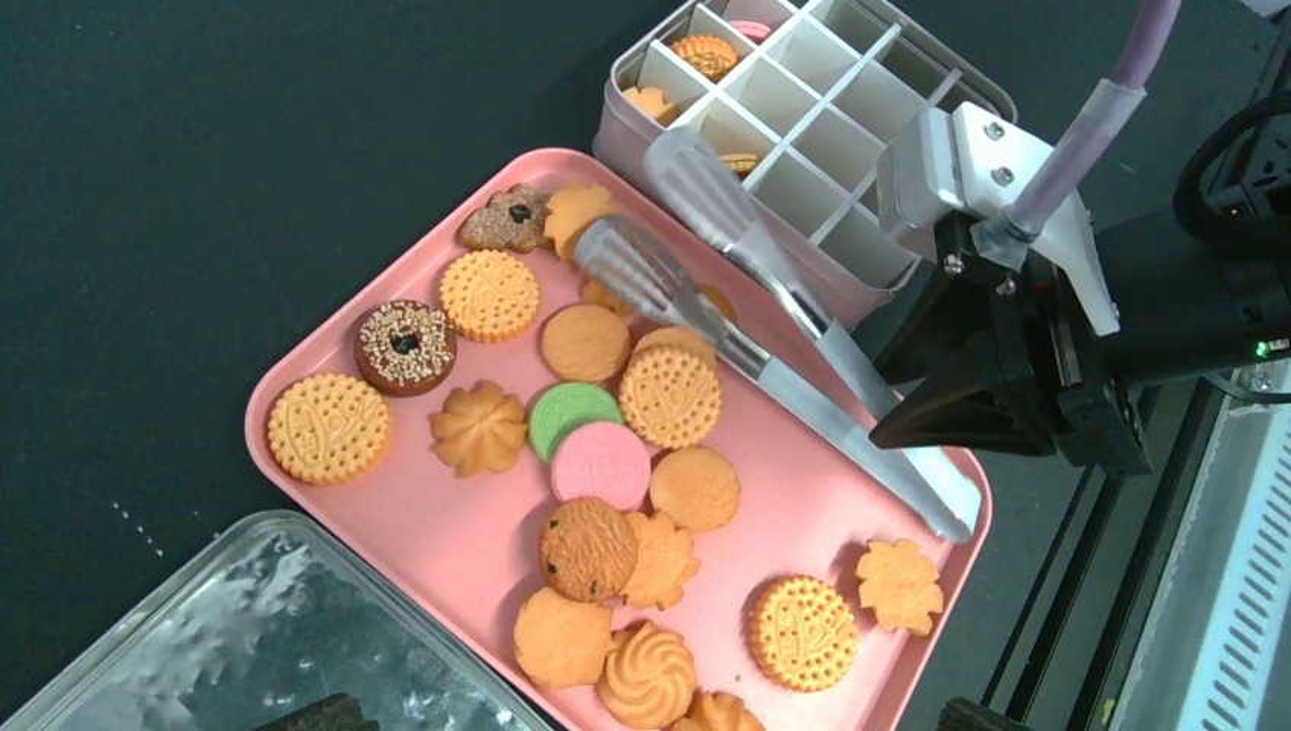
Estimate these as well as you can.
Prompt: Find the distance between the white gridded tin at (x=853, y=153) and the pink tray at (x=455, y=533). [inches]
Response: about 11.0 in

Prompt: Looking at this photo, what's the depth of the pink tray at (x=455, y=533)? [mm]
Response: about 282 mm

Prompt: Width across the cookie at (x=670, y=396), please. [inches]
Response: about 1.9 in

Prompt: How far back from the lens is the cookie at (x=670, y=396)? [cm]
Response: about 30.7 cm

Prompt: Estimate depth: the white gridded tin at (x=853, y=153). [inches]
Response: about 14.1 in

